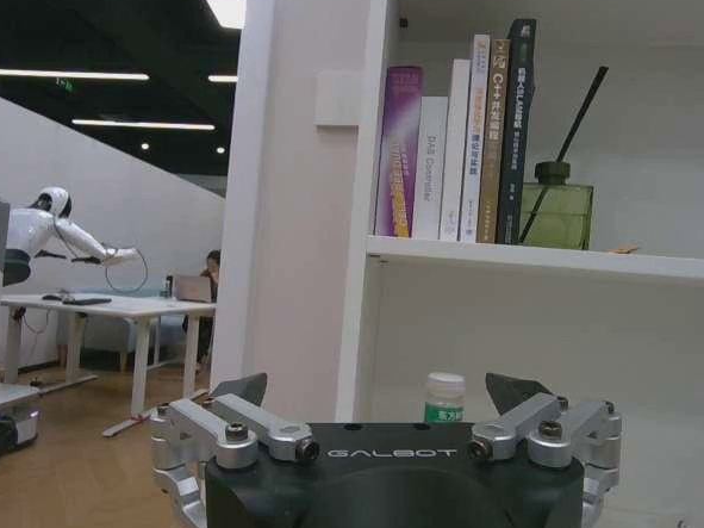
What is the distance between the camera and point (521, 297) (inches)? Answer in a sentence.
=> Measured from the camera, point (521, 297) is 27.1 inches away.
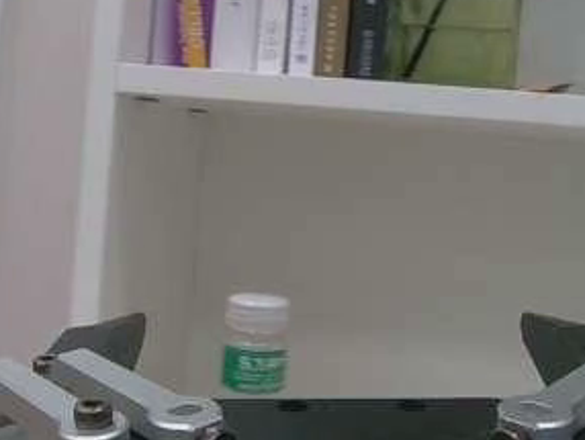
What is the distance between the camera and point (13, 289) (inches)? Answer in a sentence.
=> Measured from the camera, point (13, 289) is 30.6 inches away.
